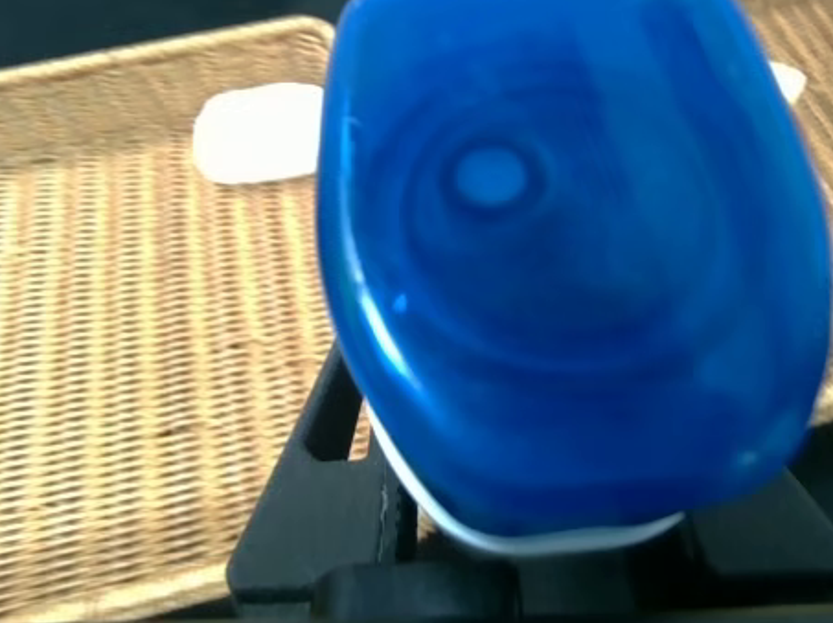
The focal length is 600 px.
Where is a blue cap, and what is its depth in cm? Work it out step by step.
Pixel: (578, 241)
Edge pixels: (319, 250), (832, 250)
Apparent size = 832 - 319 = 513 px
Actual size ≈ 5.1 cm
Depth = focal length × actual size / apparent size = 600 × 5.1 / 513 = 6.0 cm
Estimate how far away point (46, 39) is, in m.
0.455
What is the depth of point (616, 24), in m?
0.065
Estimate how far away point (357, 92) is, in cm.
6.4
